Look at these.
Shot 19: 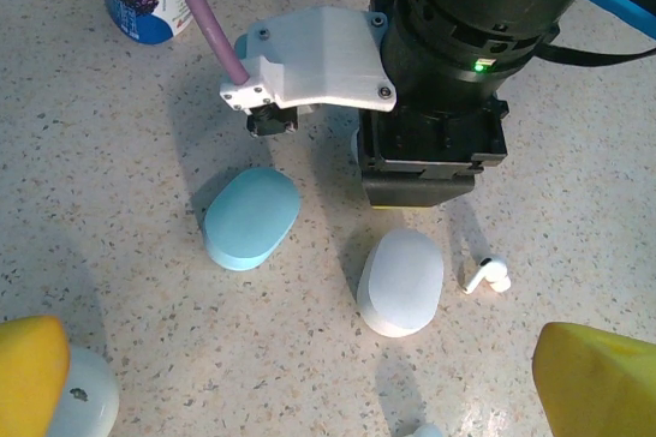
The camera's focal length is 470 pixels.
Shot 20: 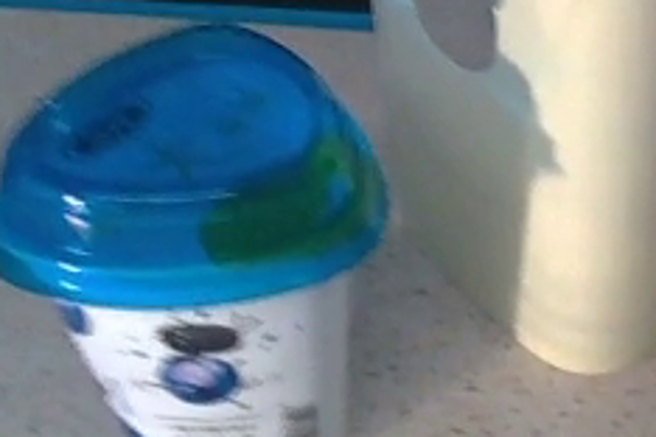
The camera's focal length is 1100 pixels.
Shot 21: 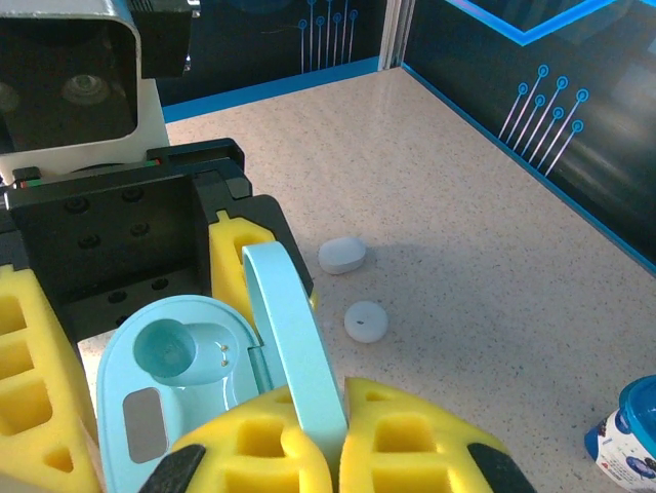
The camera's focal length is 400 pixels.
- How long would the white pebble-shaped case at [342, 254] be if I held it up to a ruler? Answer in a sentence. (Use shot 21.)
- In real life, the white pebble-shaped case at [342, 254] is about 61 mm long.
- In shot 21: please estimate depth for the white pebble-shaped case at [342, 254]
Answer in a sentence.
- Seen from the camera, the white pebble-shaped case at [342, 254] lies at a depth of 495 mm.
